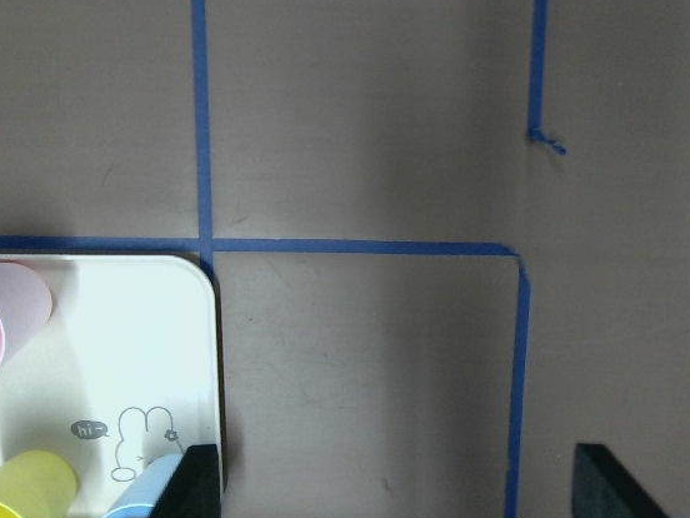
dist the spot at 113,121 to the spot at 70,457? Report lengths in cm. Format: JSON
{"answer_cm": 26.1}
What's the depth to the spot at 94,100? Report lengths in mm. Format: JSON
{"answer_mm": 410}
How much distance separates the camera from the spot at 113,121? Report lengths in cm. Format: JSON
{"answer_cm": 41.3}
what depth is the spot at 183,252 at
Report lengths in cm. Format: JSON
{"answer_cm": 43.1}
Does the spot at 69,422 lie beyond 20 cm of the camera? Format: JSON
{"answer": true}
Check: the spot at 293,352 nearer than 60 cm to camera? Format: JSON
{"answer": true}
